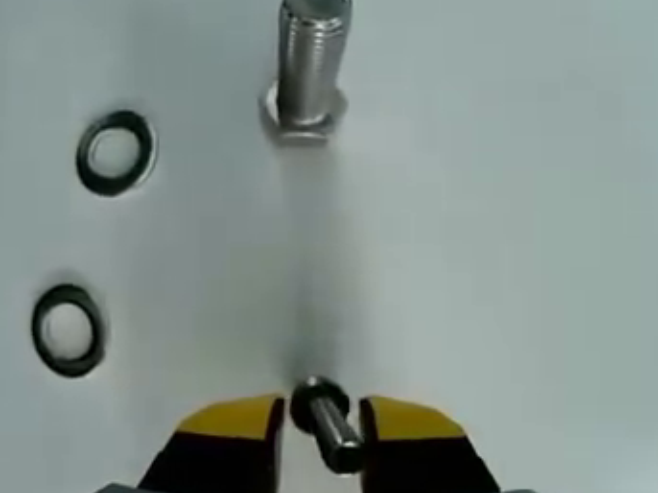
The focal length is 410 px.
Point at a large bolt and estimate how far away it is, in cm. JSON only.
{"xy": [307, 58], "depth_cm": 10.7}
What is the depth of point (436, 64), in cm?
16.8
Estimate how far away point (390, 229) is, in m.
0.149
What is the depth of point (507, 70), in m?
0.171
